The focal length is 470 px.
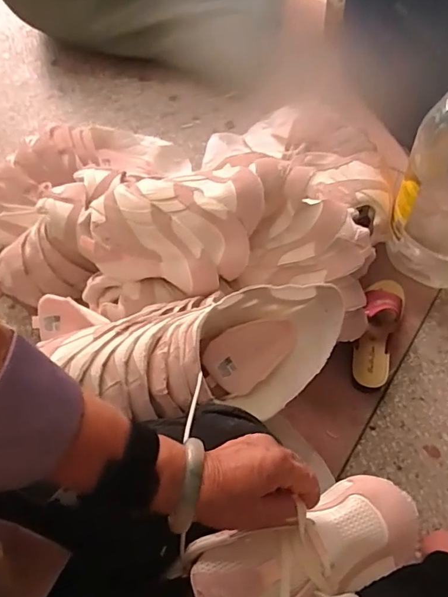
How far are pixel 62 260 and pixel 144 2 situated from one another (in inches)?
27.72

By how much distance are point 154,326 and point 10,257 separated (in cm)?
40.0

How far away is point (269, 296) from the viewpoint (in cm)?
56.7

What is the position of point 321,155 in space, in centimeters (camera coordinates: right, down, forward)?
(19.1, -26.7, 91.7)

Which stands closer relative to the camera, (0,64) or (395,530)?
(395,530)

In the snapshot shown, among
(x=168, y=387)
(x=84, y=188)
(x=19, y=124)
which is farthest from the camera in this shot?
(x=19, y=124)

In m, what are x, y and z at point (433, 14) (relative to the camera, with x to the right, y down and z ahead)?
(0.385, -0.509, 0.878)

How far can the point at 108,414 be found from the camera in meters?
0.299

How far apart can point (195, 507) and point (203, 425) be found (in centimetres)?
16.3

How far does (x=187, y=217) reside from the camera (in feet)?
2.268

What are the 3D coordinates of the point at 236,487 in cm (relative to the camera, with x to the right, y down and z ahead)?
(0.9, 13.4, 31.3)

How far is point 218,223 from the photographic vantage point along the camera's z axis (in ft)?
2.258

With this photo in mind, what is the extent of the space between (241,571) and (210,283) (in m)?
0.427

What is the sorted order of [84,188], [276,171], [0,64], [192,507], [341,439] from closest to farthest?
[192,507] < [276,171] < [341,439] < [84,188] < [0,64]

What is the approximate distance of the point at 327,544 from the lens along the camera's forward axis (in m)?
0.359

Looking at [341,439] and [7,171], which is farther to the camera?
[7,171]

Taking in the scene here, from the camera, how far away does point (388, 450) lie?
729mm

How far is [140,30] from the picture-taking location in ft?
4.063

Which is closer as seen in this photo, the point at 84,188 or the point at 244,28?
the point at 84,188

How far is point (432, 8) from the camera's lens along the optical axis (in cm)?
87.9

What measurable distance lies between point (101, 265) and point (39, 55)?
873 mm

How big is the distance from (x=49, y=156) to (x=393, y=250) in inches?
26.04

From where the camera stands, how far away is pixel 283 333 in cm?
60.0
